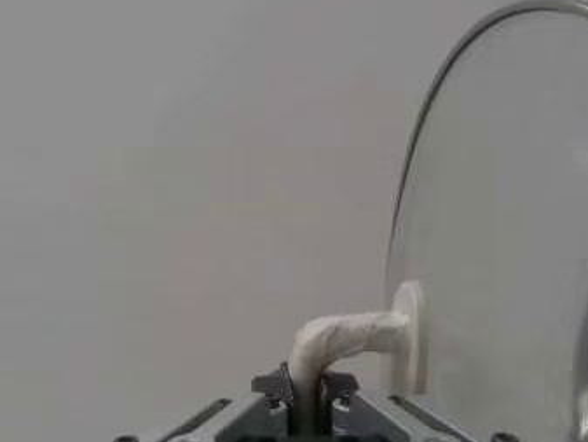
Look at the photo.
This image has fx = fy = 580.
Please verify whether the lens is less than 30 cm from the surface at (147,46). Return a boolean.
False
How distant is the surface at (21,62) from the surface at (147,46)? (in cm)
13.5
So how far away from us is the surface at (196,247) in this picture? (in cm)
56.5
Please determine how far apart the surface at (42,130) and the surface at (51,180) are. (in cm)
5.7
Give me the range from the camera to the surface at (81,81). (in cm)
60.3
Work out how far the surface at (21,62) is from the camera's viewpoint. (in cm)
60.5
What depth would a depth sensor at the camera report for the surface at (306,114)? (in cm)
60.3
